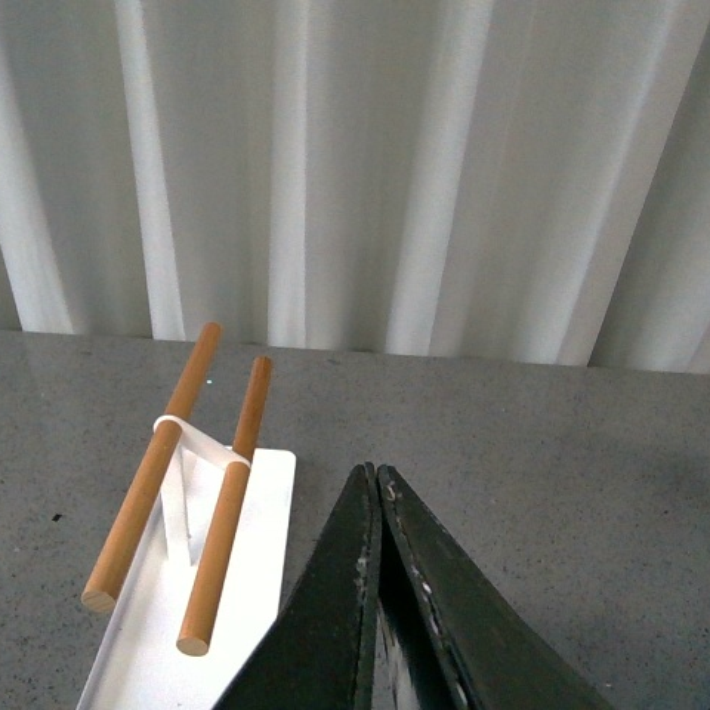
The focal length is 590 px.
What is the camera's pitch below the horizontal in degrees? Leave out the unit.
30
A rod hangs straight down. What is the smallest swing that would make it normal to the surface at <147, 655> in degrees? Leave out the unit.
2
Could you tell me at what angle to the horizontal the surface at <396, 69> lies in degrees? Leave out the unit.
84
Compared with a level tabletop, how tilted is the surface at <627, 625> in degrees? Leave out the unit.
0
